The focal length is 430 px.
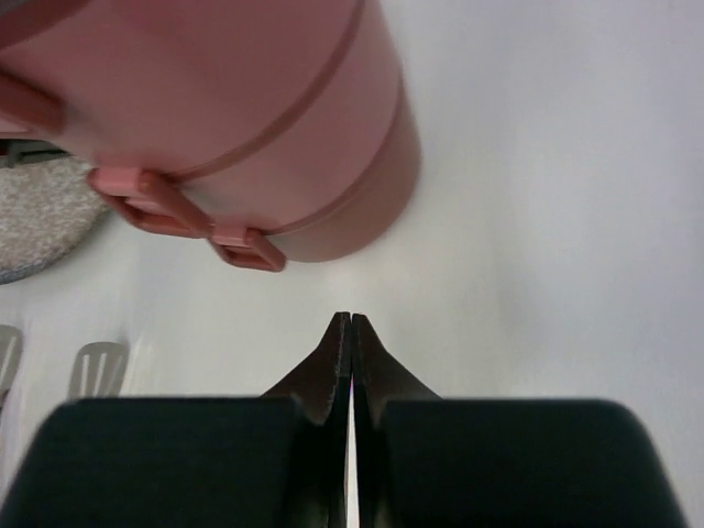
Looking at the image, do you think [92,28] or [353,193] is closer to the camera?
[92,28]

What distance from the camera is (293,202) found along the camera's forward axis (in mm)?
191

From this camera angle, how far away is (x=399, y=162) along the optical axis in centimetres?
24.3

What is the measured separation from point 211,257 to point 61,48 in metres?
0.248

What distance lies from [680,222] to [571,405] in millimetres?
280

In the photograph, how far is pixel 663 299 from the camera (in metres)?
0.244

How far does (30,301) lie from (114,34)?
0.378 metres

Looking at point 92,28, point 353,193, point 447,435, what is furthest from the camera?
point 353,193

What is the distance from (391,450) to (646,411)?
264 millimetres

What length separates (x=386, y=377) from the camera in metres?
0.091

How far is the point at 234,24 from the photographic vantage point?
11.0 centimetres

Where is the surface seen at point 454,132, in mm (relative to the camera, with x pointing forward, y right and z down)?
(301, 69, -96)

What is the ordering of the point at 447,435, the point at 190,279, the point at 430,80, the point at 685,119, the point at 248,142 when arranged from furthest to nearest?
the point at 190,279 > the point at 430,80 > the point at 685,119 > the point at 248,142 > the point at 447,435

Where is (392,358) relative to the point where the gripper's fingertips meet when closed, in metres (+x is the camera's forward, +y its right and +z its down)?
(-0.046, 0.010, 0.002)

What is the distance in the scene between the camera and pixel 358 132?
183 mm

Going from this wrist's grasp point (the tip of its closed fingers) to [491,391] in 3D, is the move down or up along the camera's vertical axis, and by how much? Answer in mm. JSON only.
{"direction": "down", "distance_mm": 55}

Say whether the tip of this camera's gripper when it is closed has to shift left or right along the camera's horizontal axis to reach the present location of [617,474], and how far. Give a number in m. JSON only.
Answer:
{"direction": "right", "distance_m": 0.020}

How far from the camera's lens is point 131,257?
1.170 ft

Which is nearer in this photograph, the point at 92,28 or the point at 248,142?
the point at 92,28

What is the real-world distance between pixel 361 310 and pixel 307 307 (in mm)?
39

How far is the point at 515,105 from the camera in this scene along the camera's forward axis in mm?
294

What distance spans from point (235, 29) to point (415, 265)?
0.658 ft

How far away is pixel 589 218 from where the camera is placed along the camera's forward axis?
0.265 meters

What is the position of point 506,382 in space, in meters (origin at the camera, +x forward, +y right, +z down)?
(0.258, 0.090, 0.068)

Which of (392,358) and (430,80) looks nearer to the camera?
(392,358)

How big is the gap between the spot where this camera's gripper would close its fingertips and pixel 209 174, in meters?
0.072

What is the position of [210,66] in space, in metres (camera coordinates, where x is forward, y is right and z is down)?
(0.114, -0.039, -0.054)
